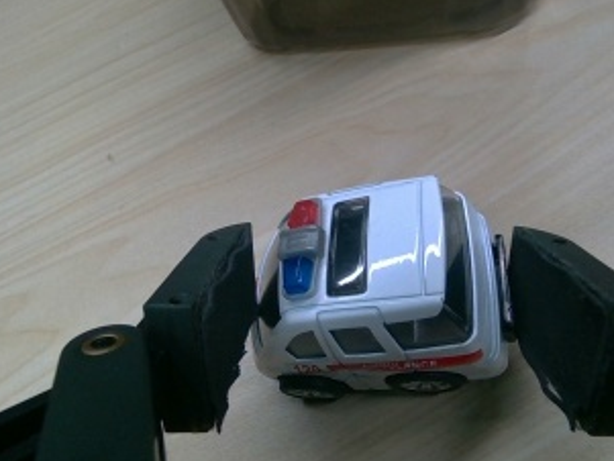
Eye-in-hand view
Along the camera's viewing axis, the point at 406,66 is 171 millimetres out.
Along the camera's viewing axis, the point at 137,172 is 182 millimetres out.
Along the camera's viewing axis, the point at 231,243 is 88 millimetres out.
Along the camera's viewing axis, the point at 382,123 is 159 millimetres out.
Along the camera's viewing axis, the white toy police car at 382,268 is 81 millimetres out.
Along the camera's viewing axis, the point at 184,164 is 177 millimetres out.
